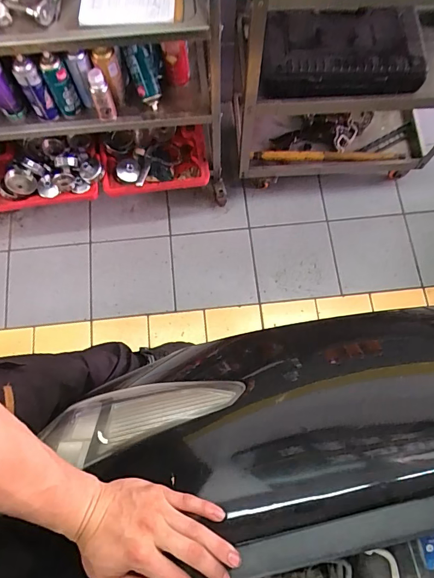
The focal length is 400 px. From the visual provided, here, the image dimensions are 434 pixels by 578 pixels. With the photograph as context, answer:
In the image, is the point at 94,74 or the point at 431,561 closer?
the point at 431,561

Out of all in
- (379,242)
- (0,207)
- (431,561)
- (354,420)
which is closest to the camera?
(431,561)

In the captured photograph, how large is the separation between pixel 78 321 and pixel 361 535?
1.240 meters

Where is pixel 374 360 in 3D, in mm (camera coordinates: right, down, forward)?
(267, 122, 664)

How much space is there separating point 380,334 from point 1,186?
126.2 cm

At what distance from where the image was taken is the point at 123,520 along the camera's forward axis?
1.375 ft

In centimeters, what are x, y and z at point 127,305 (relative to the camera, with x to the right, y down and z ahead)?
(-33.3, 6.0, 147.4)

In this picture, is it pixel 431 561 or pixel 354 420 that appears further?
pixel 354 420

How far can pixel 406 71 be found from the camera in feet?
3.726

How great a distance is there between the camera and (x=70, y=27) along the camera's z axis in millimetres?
929

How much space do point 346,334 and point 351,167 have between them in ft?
3.369

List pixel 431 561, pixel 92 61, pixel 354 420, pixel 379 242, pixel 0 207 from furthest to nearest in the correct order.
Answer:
pixel 379 242 > pixel 0 207 > pixel 92 61 > pixel 354 420 > pixel 431 561

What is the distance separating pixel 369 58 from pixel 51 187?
1078 mm

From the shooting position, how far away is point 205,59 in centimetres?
126.4

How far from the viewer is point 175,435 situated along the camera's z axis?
2.152 feet

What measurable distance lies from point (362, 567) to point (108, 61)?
47.12 inches

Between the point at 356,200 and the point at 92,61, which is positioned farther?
the point at 356,200

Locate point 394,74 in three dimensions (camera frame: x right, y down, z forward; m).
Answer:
(0.501, -0.605, 1.119)

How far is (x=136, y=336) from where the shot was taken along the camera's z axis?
1.448 m

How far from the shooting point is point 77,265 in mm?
1520

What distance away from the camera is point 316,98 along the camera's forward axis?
119.2 cm

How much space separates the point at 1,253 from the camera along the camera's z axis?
5.061 feet

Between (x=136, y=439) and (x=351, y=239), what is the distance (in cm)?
127.0
